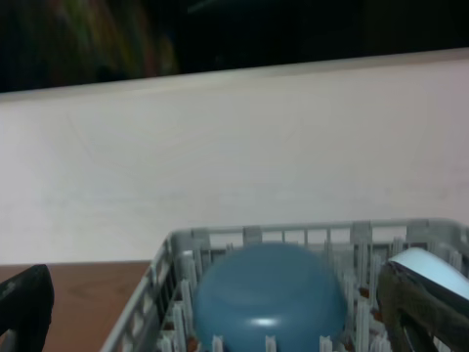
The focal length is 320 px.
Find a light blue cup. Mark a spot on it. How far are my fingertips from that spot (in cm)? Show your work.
Where the fingertips would meet: pixel (215, 291), depth ≈ 9.5 cm
Light blue cup: pixel (270, 292), depth ≈ 36.3 cm
Forward = object depth − fingertip depth = 36.3 − 9.5 = 26.8 cm
Right of the fingertips ≈ 6.2 cm
Down from the fingertips ≈ 10.1 cm
Total distance = √(forward² + right² + down²) = √(26.8² + 6.2² + 10.1²) = 29.3 cm
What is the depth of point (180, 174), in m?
0.639
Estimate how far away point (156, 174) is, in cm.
64.3
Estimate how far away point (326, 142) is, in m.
0.599
